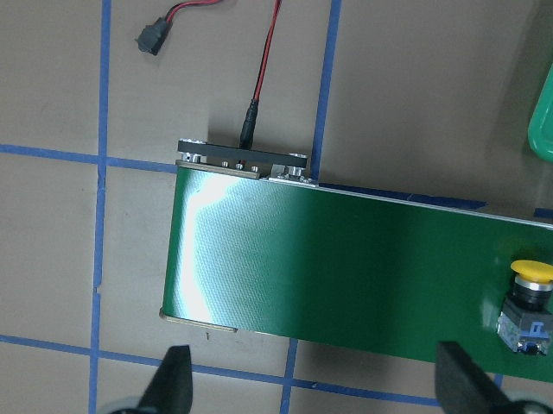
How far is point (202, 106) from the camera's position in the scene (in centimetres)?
43.2

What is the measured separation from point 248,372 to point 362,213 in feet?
0.828

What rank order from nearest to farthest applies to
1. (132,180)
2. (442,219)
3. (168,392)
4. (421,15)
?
(168,392) → (442,219) → (421,15) → (132,180)

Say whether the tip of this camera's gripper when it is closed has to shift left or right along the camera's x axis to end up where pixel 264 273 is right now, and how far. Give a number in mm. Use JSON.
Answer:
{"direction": "left", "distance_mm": 26}

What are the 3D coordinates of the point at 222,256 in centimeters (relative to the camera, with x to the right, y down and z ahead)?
(-5.4, 4.6, 38.1)

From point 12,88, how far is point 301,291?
0.388 m

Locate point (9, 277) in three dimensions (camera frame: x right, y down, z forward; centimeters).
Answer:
(-32.6, 8.3, 48.5)

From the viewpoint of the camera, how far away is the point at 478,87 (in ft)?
1.337

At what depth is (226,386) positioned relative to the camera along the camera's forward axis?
0.488 m

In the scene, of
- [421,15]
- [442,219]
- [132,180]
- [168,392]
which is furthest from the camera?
[132,180]

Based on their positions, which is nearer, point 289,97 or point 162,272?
point 289,97

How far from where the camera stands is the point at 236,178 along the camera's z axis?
1.211 ft

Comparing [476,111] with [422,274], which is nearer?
[422,274]

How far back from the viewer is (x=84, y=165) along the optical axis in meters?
0.453

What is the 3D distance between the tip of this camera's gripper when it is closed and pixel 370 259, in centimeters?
22.2

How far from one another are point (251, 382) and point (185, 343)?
3.63 inches

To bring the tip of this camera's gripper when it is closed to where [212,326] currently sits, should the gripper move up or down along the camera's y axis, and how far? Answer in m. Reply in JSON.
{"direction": "down", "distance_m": 0.059}

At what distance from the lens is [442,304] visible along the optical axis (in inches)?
14.62

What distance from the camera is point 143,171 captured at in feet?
1.474

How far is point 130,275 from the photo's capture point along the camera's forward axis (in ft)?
1.551

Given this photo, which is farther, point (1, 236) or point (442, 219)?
point (1, 236)

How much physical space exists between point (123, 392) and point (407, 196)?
41.8 centimetres

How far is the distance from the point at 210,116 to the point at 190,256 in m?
0.155

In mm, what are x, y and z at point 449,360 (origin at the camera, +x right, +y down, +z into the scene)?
(56, 50, 132)

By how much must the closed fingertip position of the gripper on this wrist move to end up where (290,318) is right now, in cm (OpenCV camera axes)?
(-0.1, 4.9, 22.5)

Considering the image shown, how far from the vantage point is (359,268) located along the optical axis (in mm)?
372

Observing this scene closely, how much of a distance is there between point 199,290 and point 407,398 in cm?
28.4
